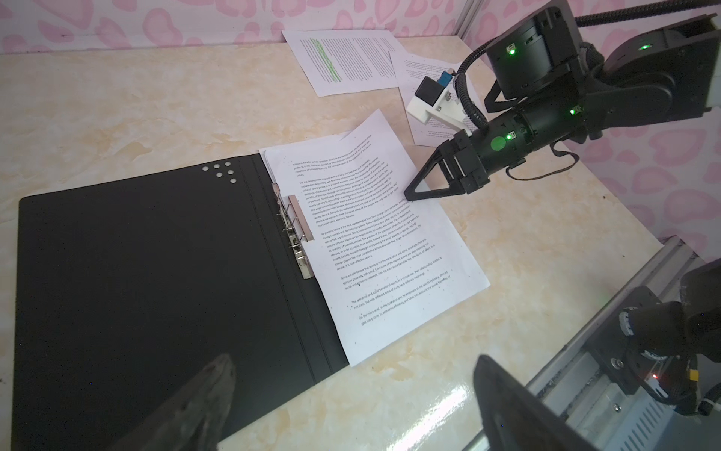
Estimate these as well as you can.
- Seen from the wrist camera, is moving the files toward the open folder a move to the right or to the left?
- Left
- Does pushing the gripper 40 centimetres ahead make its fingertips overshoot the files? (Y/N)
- Y
